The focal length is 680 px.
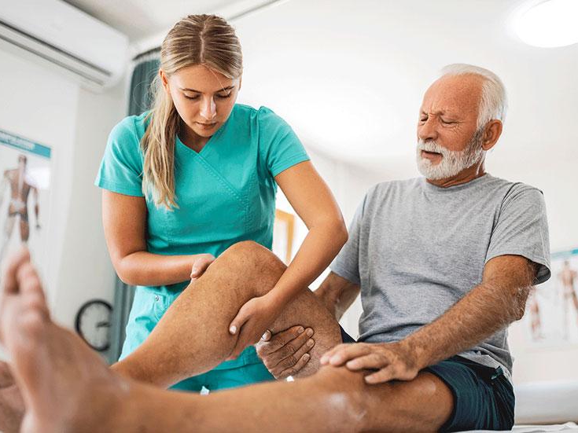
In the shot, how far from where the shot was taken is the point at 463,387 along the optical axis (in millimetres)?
1196

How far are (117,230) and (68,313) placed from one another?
73.0 inches

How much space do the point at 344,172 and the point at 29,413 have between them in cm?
460

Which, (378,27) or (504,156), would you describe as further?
(504,156)

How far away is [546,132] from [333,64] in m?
1.67

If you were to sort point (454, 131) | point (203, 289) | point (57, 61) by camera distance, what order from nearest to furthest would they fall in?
point (203, 289), point (454, 131), point (57, 61)

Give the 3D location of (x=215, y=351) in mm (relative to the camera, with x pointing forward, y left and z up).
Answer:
(1166, 126, -232)

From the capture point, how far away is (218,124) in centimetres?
151

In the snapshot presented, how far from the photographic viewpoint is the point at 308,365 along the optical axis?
1396 mm

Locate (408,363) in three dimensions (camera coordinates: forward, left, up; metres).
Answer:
(1.07, -0.19, -0.23)

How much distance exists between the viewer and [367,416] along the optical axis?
97 cm

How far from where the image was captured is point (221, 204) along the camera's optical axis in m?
1.51

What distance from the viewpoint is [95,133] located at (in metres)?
3.42

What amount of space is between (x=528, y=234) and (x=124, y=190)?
88 cm

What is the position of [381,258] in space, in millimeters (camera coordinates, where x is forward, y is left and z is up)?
(1651, -225, -101)

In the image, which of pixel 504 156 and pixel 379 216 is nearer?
pixel 379 216

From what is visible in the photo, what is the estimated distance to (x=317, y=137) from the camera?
15.4 ft

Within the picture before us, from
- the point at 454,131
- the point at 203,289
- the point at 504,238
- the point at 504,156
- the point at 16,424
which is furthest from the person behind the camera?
the point at 504,156

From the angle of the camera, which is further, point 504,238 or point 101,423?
point 504,238

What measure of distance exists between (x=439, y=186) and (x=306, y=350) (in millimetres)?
595

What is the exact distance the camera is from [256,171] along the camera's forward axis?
5.06 feet

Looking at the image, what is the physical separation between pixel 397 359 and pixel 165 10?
263 centimetres

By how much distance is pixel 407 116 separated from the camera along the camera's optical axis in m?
4.37
